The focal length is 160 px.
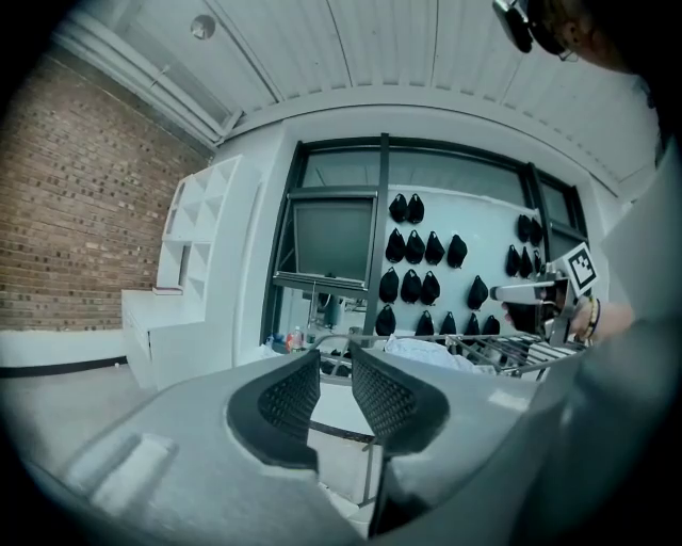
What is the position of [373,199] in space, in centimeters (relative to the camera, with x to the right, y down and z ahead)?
(31.3, -58.9, 128.0)

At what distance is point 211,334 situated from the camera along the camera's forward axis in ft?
2.87

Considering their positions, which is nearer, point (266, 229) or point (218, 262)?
point (218, 262)

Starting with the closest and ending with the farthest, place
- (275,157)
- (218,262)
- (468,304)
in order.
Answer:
(218,262)
(468,304)
(275,157)

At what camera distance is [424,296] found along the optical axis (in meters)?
1.13

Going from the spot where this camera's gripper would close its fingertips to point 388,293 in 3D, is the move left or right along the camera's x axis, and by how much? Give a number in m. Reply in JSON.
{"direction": "right", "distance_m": 0.385}

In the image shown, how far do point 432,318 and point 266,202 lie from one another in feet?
5.49

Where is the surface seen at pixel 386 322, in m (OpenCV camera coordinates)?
(0.379, 0.403, 1.163)

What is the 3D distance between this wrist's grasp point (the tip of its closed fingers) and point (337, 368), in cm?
126.2

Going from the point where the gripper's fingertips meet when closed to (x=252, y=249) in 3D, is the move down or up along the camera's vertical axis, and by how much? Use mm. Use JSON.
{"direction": "up", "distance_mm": 216}

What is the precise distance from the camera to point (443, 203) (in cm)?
121.3

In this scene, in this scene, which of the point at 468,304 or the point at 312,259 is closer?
the point at 468,304

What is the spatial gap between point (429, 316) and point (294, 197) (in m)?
1.59

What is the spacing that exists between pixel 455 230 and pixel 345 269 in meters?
1.03

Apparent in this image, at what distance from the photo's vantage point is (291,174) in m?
1.50

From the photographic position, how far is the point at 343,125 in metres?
1.27

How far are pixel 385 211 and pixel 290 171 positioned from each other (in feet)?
3.49

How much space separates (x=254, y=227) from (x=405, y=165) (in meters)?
1.55

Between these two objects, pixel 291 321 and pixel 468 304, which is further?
pixel 291 321

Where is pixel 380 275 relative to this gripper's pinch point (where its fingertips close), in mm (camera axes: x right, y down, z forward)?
(324, -8, 1065)

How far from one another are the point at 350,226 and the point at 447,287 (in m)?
0.99

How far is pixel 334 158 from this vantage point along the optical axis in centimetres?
160.4

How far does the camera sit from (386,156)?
4.160ft

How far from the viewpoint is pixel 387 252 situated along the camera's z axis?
1.27m

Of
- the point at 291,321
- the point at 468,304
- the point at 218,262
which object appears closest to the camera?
the point at 218,262

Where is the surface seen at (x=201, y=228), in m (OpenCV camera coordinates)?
(-0.979, -0.298, 0.959)

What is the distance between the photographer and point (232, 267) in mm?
1035
